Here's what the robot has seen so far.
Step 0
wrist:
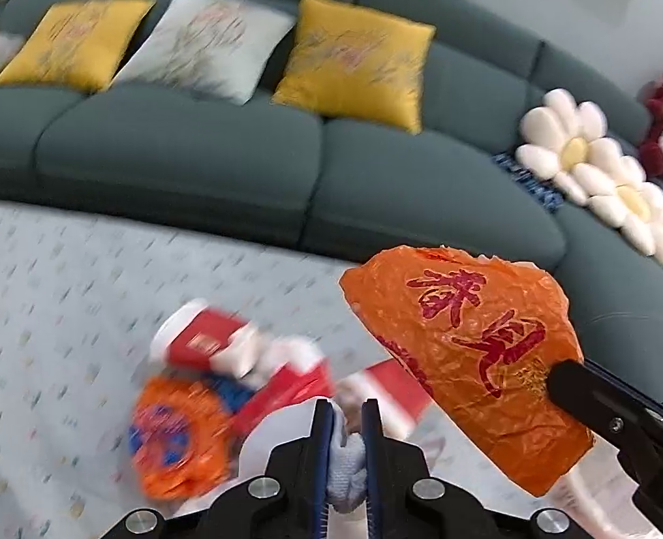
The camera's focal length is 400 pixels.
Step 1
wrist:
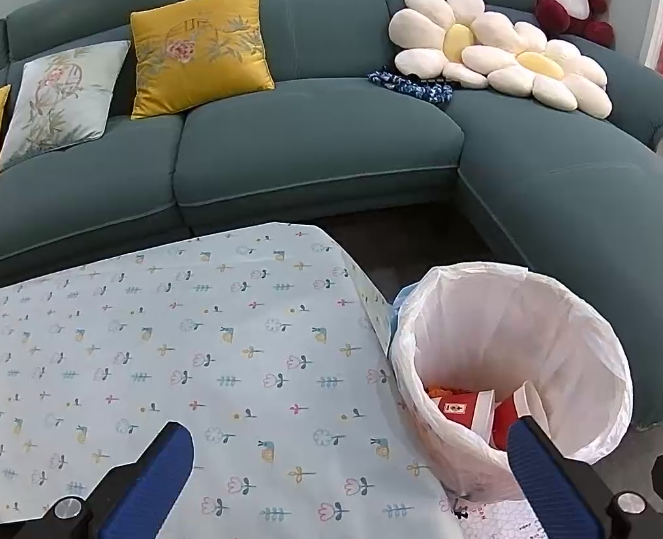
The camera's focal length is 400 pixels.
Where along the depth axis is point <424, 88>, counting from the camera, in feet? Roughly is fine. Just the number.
3
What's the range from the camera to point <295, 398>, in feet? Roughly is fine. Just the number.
1
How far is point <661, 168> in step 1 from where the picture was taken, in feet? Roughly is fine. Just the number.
3
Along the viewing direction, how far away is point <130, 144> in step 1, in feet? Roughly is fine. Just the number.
3
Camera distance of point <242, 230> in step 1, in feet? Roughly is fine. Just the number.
2
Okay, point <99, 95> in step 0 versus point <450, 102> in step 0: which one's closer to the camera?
point <99, 95> in step 0
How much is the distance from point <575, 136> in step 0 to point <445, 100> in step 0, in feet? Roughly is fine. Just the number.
2
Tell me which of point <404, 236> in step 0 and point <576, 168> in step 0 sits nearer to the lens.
point <404, 236> in step 0
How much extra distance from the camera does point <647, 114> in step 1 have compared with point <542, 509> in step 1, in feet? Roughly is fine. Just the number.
3
